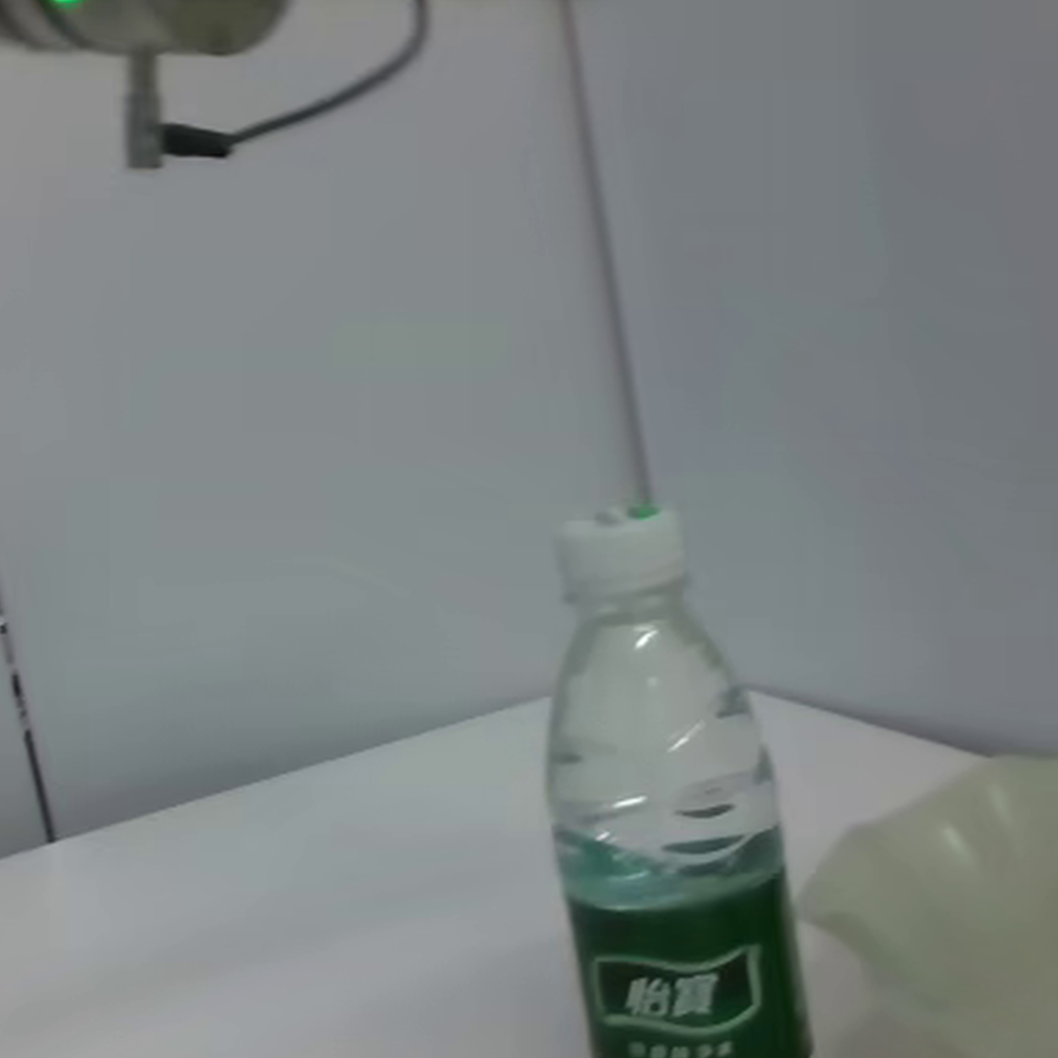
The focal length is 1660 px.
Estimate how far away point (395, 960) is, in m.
0.626
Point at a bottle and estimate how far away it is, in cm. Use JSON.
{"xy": [684, 924], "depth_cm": 42.7}
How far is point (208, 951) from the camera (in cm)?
66.9
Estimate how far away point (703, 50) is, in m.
0.790
